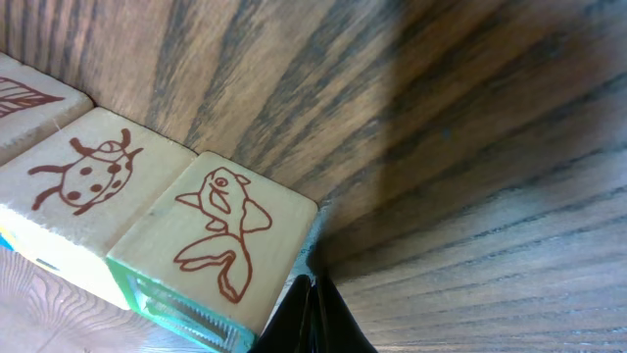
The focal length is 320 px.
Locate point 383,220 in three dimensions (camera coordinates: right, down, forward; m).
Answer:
(0.016, 0.010, 0.069)

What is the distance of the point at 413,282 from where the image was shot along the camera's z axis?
3.15 inches

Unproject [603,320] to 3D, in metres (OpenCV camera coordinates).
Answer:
(0.061, 0.030, 0.065)

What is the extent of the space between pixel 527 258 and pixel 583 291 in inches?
0.52

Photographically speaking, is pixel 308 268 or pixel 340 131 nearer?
pixel 340 131

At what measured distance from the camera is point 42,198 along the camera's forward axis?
60 mm

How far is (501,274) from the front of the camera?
0.219 ft

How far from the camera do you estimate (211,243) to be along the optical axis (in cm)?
6.2

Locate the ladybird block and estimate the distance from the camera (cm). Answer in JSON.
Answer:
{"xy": [93, 176], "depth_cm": 6.5}

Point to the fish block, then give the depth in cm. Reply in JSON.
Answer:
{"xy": [220, 235], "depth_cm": 6.3}

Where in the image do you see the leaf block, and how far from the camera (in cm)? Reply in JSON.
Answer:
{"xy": [24, 98], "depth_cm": 6.9}

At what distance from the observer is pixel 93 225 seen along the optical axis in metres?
0.060

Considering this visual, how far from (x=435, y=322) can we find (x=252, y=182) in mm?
65

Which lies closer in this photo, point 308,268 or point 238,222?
point 238,222

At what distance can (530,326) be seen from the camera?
75 mm

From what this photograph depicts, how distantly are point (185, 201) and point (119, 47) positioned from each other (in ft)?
0.110

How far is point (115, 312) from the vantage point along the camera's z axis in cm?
24.3

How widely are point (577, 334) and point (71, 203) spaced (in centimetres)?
11.1

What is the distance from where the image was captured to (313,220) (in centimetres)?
7.1
